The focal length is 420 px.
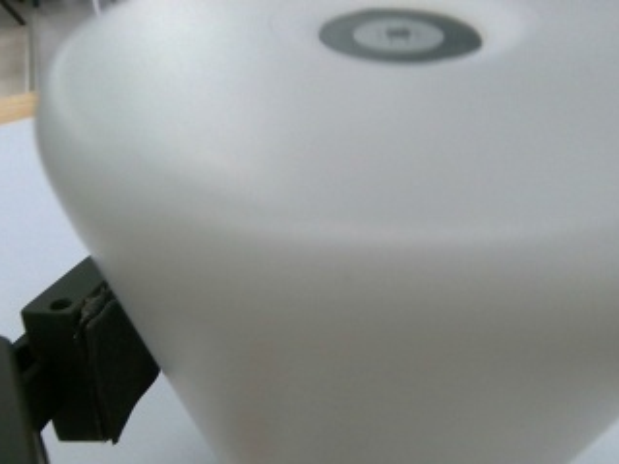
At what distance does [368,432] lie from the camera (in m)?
0.052

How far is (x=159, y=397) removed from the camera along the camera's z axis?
144mm

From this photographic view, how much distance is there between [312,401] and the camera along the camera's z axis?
0.051 metres

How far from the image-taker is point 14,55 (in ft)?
7.045

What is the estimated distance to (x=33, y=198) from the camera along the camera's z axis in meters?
0.228

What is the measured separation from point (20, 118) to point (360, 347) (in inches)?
14.51

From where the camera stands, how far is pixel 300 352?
4.9 cm

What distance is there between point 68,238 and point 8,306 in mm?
39

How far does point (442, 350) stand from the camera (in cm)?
4.6

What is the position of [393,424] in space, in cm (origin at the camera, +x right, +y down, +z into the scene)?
(1.0, 2.4, 5.1)

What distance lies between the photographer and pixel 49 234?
20.6cm

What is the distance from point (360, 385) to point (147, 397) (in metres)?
0.120

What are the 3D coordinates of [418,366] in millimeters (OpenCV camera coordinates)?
(12, 15, 47)

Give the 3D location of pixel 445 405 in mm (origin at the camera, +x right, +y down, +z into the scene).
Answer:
(16, 21, 49)

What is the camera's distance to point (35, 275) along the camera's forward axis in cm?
18.8
